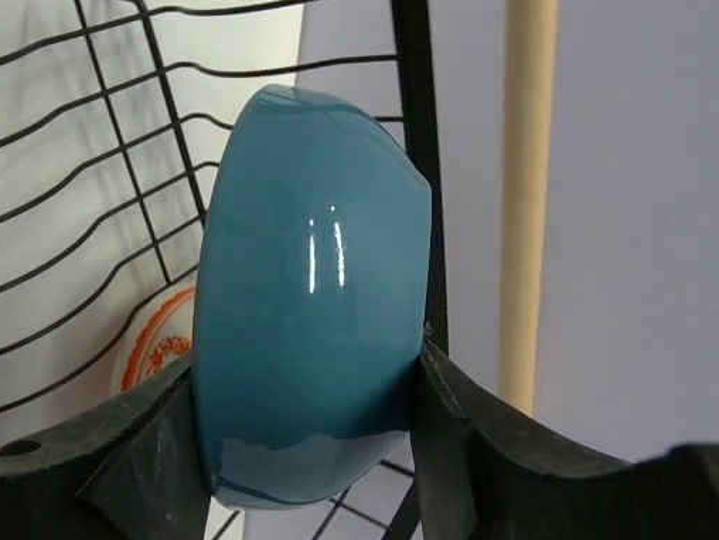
3D distance between point (x=439, y=450) and point (x=74, y=295): 0.226 m
3D distance between point (x=605, y=304) and point (x=306, y=61): 0.255 m
3D distance between point (x=539, y=36) and point (x=231, y=366): 0.174 m
distance camera to point (x=306, y=61): 0.397 m
greater camera distance (point (x=79, y=19), point (x=539, y=36)): point (x=79, y=19)
